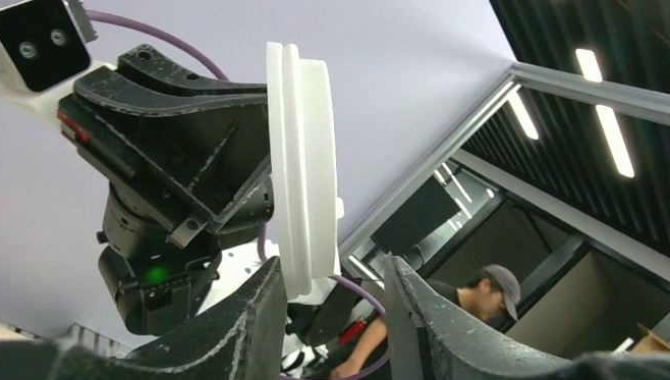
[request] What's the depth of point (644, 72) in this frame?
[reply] Its depth is about 2.296 m.
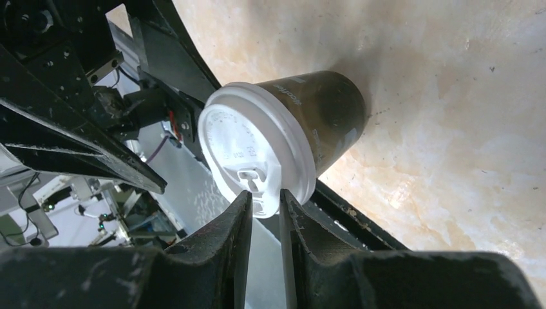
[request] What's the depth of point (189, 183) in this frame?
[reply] Its depth is about 0.605 m.
